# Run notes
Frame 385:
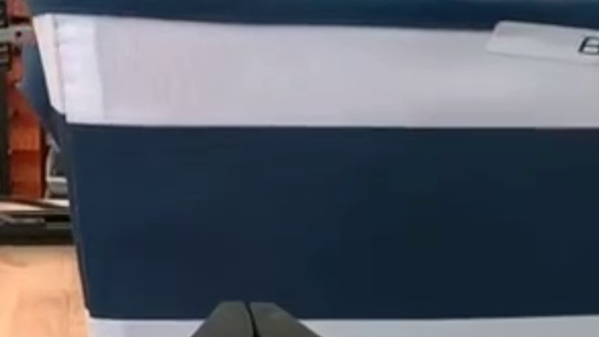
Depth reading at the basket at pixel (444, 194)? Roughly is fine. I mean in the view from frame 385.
204 millimeters.
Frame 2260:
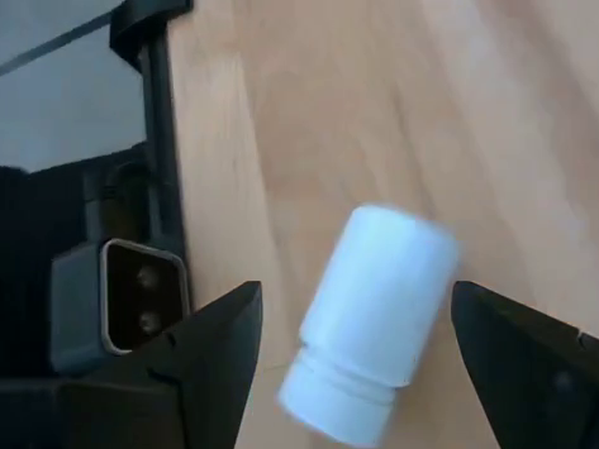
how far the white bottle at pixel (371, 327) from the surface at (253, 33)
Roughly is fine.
167 millimeters.
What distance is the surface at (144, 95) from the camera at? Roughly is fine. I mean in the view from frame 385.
174 millimeters.
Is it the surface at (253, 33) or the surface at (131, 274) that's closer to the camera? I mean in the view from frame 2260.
The surface at (131, 274).
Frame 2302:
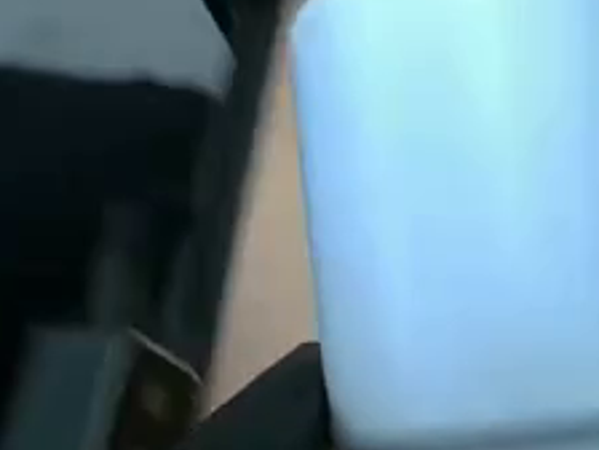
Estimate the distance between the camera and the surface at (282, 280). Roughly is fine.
255 millimeters.
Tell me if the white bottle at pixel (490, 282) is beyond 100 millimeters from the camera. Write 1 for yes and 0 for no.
0
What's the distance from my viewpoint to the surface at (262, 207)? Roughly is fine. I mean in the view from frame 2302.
267 millimeters.
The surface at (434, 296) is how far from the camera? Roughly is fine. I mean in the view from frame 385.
212 millimeters.
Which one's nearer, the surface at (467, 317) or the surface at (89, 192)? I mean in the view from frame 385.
The surface at (89, 192).
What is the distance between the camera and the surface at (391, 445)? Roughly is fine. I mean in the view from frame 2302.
83 millimeters.
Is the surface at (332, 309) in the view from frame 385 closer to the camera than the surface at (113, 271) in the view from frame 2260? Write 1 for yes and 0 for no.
0
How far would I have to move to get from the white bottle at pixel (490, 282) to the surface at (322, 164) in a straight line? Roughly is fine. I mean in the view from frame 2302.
23 millimeters.
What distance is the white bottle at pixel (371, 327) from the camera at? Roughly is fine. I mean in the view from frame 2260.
116 millimeters.
